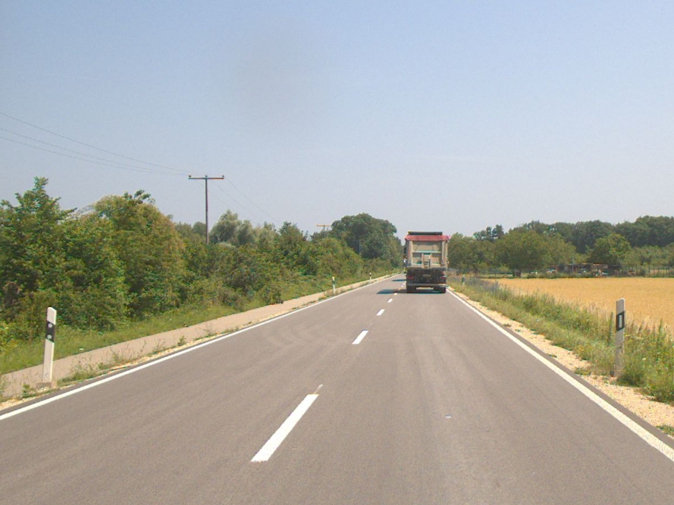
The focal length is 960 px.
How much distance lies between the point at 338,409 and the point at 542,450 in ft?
10.0

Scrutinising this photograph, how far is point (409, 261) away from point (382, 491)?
50.4 m

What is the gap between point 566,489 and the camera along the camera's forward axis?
6.58 metres

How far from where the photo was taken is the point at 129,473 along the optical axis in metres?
7.65

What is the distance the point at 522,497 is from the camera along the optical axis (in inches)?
251

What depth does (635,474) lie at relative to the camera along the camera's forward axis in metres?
7.00

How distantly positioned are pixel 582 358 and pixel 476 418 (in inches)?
315

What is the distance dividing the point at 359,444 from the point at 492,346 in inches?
427

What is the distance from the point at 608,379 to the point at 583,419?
424 centimetres

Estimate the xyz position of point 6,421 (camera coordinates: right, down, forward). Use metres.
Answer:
(-3.60, 1.77, 10.95)

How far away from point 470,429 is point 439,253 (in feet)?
159

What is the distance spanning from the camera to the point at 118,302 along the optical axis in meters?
29.9

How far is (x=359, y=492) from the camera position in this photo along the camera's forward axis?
663 cm

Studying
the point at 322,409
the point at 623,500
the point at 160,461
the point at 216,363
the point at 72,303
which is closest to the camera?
the point at 623,500

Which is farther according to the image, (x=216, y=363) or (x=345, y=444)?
(x=216, y=363)

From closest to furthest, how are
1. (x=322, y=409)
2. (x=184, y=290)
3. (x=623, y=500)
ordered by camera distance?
(x=623, y=500) < (x=322, y=409) < (x=184, y=290)

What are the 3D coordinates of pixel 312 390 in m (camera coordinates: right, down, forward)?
(-0.31, 1.69, 12.43)

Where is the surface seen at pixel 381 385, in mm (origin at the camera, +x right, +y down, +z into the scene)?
(588, 1669, 12606)

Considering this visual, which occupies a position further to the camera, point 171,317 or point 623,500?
point 171,317

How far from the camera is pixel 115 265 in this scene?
2984 centimetres

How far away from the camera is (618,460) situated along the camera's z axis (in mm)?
7660

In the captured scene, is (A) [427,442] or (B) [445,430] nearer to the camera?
(A) [427,442]

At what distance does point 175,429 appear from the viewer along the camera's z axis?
378 inches
